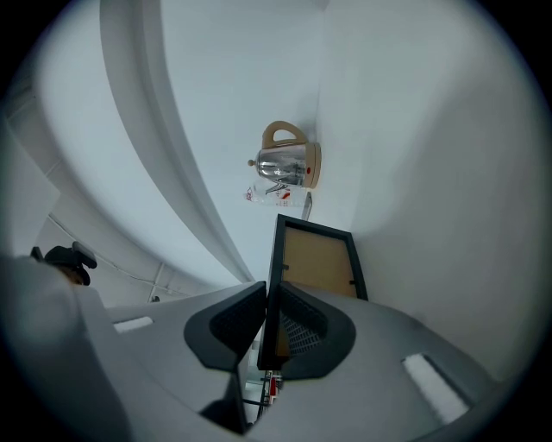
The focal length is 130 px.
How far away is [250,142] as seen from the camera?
0.47m

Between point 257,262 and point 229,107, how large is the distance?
1557 millimetres

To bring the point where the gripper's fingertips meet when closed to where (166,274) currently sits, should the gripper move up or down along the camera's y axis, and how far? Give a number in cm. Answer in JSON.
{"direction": "down", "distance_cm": 105.5}

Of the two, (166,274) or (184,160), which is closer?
(184,160)

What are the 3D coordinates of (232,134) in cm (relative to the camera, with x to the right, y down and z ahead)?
(-17.9, -34.3, 44.8)

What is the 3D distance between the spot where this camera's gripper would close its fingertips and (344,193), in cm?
18.9

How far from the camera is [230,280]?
2028mm

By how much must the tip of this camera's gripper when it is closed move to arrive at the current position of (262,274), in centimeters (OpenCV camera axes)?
(-23.8, 87.5, 197.3)

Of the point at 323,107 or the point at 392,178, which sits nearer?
the point at 392,178

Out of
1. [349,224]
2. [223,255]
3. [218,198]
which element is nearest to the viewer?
[349,224]

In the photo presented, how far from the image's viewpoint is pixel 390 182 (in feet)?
0.33

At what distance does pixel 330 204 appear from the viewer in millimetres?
278

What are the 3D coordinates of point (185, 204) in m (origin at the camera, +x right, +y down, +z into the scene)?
(-0.564, -0.098, 0.701)

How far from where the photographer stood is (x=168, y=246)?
1071mm

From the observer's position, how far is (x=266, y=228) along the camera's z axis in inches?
37.65

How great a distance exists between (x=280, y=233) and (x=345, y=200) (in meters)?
0.14

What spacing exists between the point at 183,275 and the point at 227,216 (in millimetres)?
2883

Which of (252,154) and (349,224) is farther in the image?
(252,154)

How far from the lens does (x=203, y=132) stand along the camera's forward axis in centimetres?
43.5

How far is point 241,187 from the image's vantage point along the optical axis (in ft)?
2.20

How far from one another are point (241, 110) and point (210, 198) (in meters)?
0.54

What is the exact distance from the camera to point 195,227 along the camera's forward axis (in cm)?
81.8

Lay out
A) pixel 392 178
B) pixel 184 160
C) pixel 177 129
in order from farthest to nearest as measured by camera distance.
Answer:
pixel 184 160, pixel 177 129, pixel 392 178

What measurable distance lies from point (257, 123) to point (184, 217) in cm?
67.0

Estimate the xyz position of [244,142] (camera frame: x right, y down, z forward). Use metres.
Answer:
(-0.133, -0.319, 0.474)

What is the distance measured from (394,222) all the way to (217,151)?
63.4cm

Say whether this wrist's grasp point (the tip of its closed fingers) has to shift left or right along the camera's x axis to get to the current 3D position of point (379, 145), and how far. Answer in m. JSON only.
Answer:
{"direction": "right", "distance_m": 0.122}
